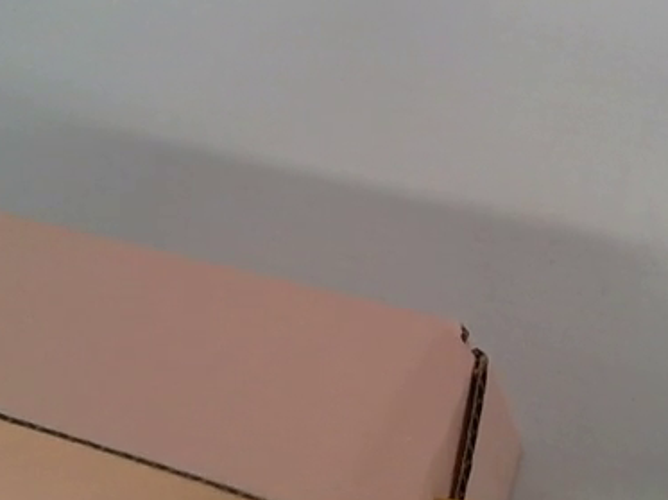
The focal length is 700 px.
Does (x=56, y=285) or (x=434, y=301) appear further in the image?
(x=434, y=301)

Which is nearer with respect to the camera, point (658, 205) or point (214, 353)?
point (214, 353)

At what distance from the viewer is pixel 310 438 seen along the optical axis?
0.292ft

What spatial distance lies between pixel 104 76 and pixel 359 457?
0.756 ft

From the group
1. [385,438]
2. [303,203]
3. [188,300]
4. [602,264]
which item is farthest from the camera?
[303,203]

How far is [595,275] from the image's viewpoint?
0.664 ft

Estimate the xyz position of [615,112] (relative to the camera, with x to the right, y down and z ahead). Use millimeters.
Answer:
(92, -45, 223)

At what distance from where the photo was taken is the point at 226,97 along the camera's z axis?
0.854 feet

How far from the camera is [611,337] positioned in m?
0.194

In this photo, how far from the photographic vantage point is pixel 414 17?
25.7 cm

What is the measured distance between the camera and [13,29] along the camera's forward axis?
0.979ft

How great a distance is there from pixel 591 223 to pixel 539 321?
0.036 meters

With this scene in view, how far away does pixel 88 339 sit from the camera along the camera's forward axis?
0.108 meters

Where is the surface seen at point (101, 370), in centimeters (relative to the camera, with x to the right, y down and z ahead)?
(-3.3, 1.7, 10.3)

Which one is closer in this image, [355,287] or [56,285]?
[56,285]

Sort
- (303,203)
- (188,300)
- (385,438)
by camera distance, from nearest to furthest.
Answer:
(385,438), (188,300), (303,203)

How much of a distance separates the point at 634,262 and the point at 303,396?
143mm

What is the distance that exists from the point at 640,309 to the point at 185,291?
14.0 centimetres

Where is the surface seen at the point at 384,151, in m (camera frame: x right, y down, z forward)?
(0.017, -0.033, 0.236)

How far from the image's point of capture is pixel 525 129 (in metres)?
0.228

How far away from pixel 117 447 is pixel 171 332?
0.063 ft

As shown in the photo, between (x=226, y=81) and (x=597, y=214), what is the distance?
14.1 cm

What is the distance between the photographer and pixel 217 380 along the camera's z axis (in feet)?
0.324
